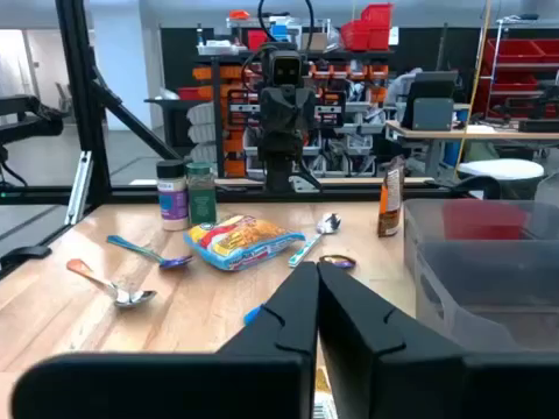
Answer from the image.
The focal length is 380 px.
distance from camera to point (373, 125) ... 229.0 centimetres.
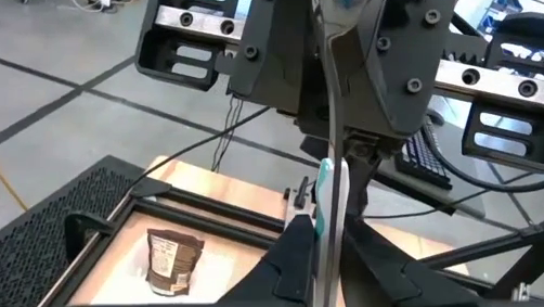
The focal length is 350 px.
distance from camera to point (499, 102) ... 13.3 centimetres.
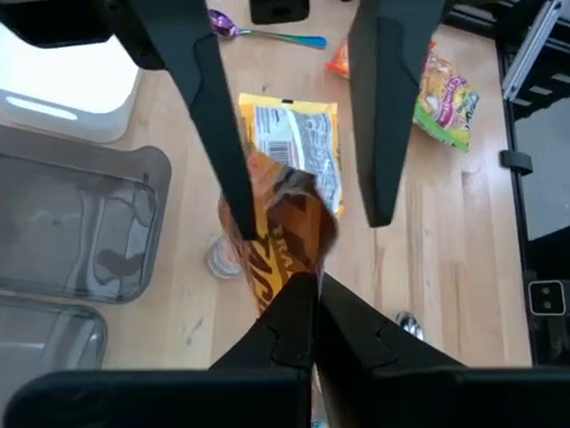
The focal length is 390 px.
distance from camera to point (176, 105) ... 43.8 centimetres.
